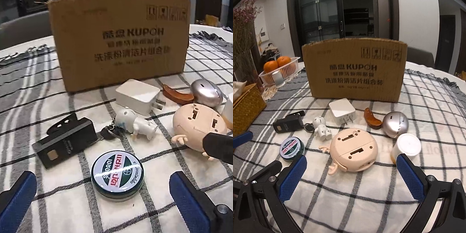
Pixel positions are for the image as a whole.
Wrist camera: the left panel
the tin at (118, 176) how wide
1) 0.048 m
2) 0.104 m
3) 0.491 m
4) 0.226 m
1
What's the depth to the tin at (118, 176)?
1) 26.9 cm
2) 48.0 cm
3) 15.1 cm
3
